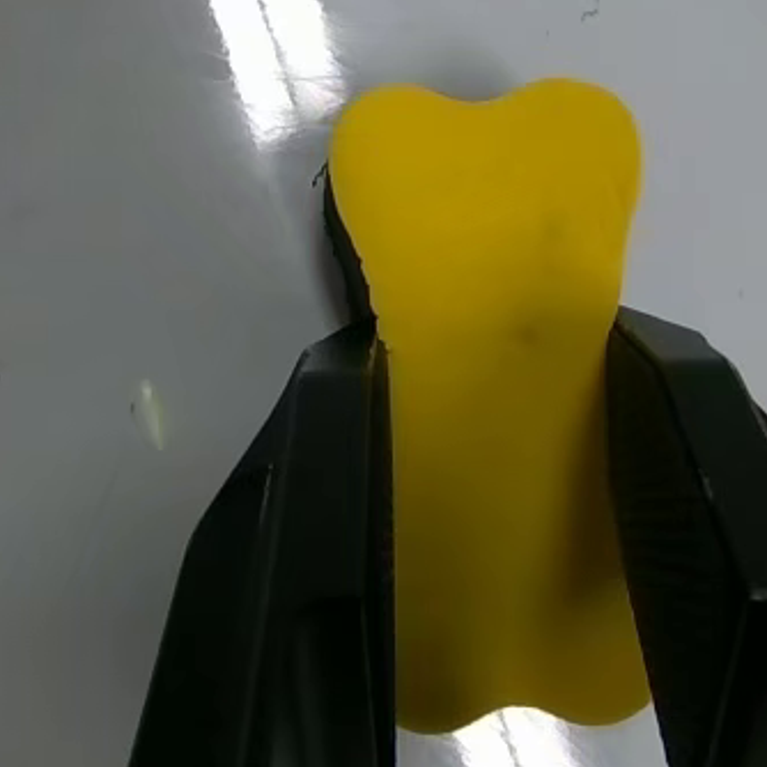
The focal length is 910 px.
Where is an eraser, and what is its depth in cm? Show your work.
Location: (490, 380)
Edges: (482, 102), (508, 706)
Apparent span = sqrt((508 - 482)**2 + (706 - 102)**2) = 605 px
Physical span ~ 6.0 cm
Distance from the camera = focal length * physical span / apparent span = 910 * 6.0 / 605 = 9.0 cm
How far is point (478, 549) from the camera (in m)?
0.089
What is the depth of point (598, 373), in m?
0.092
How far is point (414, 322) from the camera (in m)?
0.089
